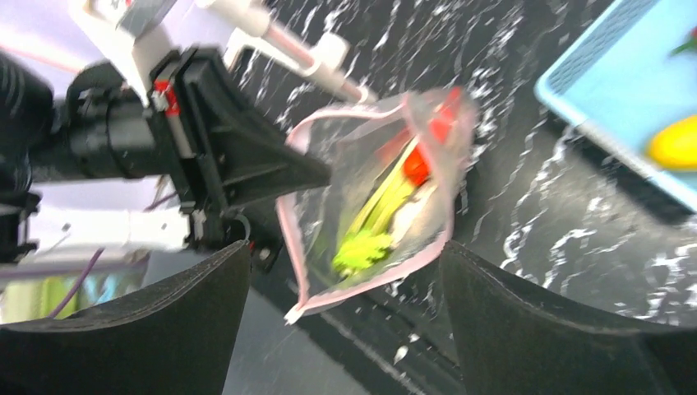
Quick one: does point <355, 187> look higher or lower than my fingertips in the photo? higher
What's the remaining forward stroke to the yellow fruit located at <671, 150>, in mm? 178mm
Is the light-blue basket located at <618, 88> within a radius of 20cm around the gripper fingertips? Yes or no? no
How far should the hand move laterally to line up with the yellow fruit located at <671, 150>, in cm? 32.4cm to the right
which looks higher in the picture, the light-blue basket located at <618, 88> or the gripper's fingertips the light-blue basket located at <618, 88>
